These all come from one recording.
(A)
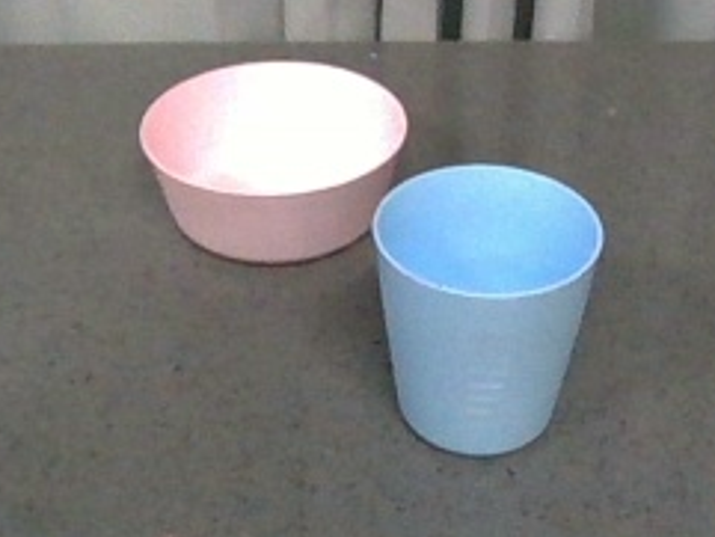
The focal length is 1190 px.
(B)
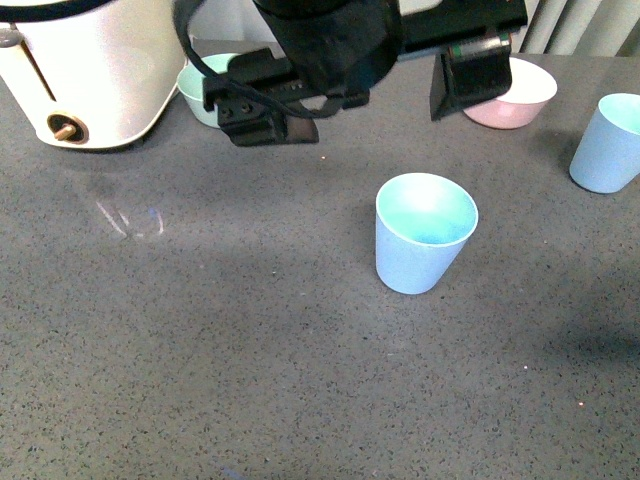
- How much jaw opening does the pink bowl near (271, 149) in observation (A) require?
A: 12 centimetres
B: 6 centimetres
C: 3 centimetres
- A
